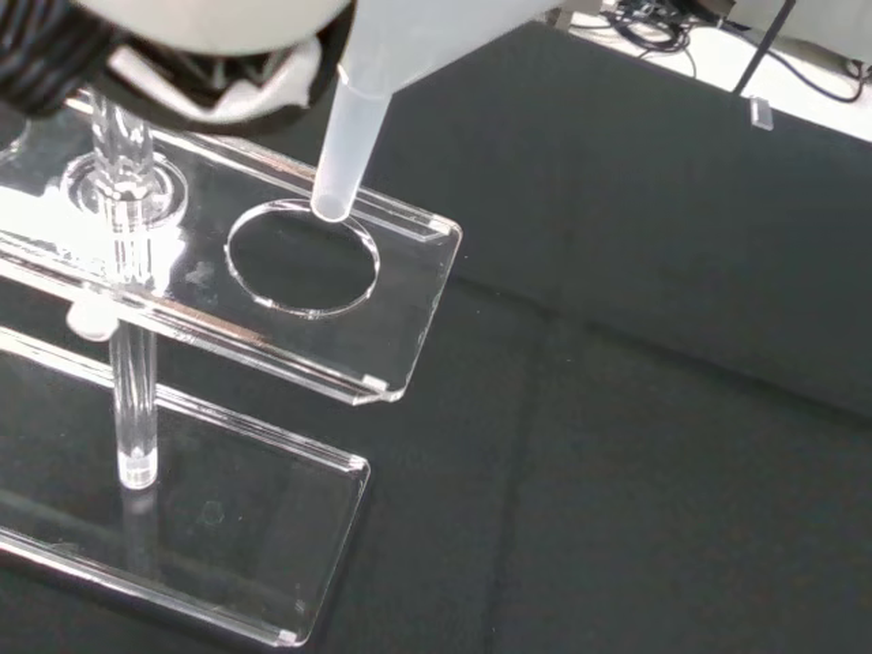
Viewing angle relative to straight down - 41°
